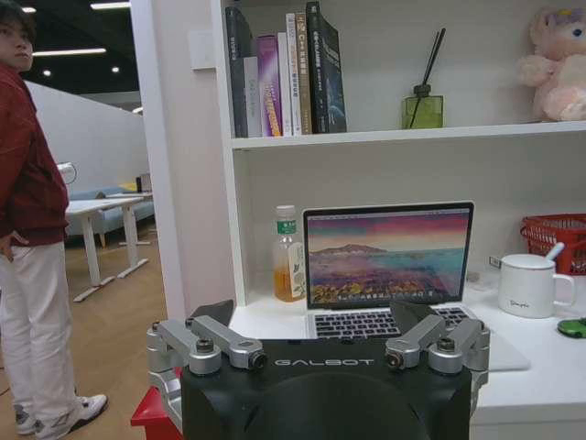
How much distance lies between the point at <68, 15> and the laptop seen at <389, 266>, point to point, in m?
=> about 6.528 metres
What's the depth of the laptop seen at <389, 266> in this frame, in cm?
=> about 66.4 centimetres
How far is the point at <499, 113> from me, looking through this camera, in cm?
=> about 92.5 centimetres
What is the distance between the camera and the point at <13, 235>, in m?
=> about 1.256 metres
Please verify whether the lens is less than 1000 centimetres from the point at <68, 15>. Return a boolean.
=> true
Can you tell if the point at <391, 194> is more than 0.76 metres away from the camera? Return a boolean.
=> true
